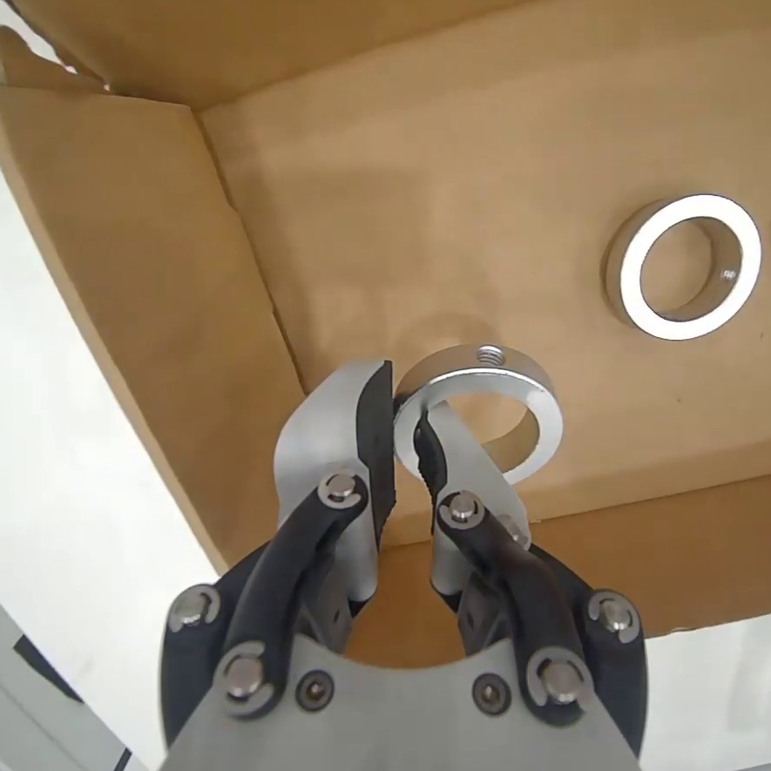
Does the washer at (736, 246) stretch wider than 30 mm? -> Yes.
